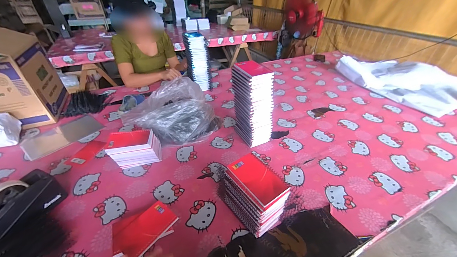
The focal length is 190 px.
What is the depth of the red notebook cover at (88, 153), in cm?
71.3
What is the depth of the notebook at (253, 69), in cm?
64.0
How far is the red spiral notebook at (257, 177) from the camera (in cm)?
44.0
